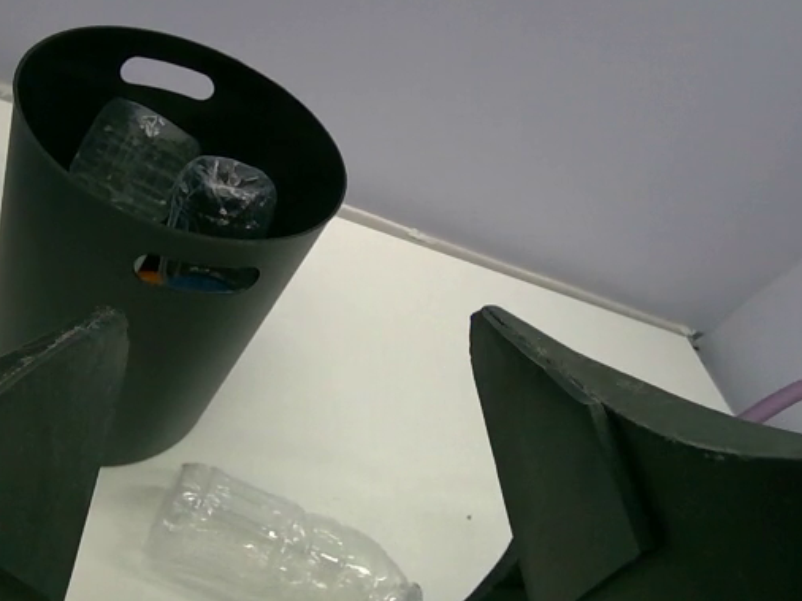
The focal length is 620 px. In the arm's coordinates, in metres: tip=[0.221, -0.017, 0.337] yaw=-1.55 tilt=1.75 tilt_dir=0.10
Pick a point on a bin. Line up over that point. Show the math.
Bin: at (152, 240)
Where the gripper would land: below the image
Gap right in the image ≈ -0.037 m
Gap up in the image ≈ 0.117 m
Image right, in the arm's axes = (cos(yaw), sin(yaw)) = (cos(-1.55), sin(-1.55)) = (0.021, -1.000)
Image up, in the arm's axes = (-sin(yaw), cos(yaw)) = (1.000, 0.021)
Move = gap right × image right + gap up × image up = -0.037 × (0.021, -1.000) + 0.117 × (1.000, 0.021) = (0.116, 0.039) m
Goal = tip + move = (0.221, -0.017) + (0.116, 0.039) = (0.337, 0.022) m
Distance to move = √(0.116² + 0.039²) = 0.122 m
Lined up to begin with (within 0.02 m)? 0.122 ≥ 0.02, so no
